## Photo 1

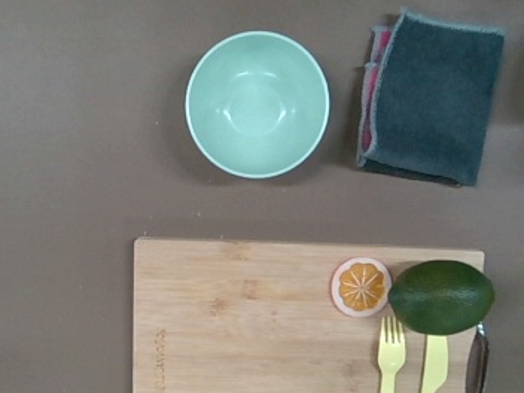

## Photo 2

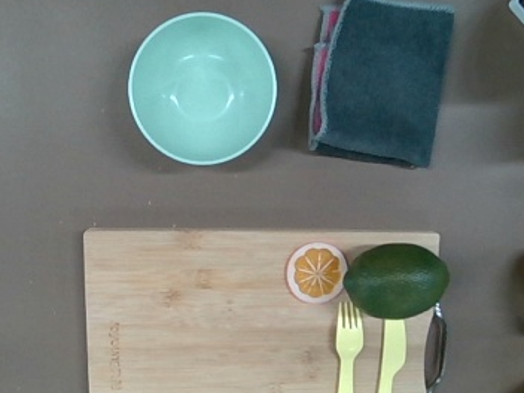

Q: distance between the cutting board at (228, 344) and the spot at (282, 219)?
5.1 inches

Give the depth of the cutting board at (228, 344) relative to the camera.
21.3 inches

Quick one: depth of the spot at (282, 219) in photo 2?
21.5 inches

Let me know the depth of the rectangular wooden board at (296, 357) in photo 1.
21.8 inches

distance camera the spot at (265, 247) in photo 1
21.4 inches

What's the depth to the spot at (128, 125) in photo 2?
20.7 inches

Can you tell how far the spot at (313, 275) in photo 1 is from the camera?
21.6 inches

